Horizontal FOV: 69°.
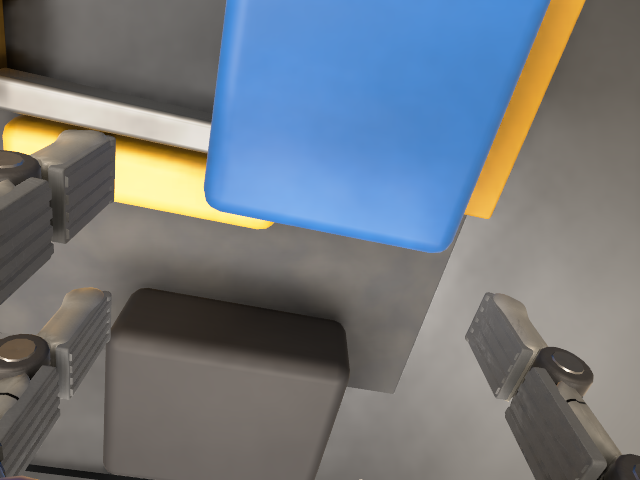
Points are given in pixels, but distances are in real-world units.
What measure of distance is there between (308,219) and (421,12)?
0.256 ft

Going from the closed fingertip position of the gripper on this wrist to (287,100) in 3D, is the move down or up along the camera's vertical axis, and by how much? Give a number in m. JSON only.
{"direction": "up", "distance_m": 0.062}

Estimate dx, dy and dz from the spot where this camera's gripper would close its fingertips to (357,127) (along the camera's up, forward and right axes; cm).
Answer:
(5.4, 0.4, 1.9)

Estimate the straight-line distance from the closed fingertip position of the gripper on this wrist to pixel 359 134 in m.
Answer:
0.06

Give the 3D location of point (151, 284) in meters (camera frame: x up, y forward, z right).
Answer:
(-0.028, 0.292, -0.106)

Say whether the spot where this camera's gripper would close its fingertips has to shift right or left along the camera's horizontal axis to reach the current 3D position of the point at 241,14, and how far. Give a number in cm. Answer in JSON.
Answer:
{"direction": "left", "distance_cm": 1.8}

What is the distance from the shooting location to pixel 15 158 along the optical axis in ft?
0.33

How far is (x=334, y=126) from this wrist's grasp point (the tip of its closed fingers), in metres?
0.06

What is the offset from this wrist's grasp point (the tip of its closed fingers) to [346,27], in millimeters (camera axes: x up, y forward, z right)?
(81, -10, 14)

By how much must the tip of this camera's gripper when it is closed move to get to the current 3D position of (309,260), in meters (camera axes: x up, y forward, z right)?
(0.003, 0.133, -0.001)

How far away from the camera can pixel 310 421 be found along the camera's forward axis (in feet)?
0.91

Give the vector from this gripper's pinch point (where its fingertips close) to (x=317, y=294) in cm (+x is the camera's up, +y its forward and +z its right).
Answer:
(-2.0, 14.5, 0.4)

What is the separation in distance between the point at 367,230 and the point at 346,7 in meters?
0.08

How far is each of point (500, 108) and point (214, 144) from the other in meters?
0.10

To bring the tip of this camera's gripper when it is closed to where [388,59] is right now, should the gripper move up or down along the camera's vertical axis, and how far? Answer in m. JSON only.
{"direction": "up", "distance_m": 0.073}

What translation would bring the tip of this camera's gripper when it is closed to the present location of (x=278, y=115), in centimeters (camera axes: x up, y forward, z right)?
(5.7, 0.2, -0.8)

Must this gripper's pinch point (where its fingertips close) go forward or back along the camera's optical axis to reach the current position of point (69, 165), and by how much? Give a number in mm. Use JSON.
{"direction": "back", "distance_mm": 45}

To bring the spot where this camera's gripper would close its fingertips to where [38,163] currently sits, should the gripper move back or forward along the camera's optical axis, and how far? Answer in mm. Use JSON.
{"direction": "back", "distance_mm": 49}

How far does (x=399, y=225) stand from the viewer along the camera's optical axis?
17.5cm

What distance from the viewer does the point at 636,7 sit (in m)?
0.23
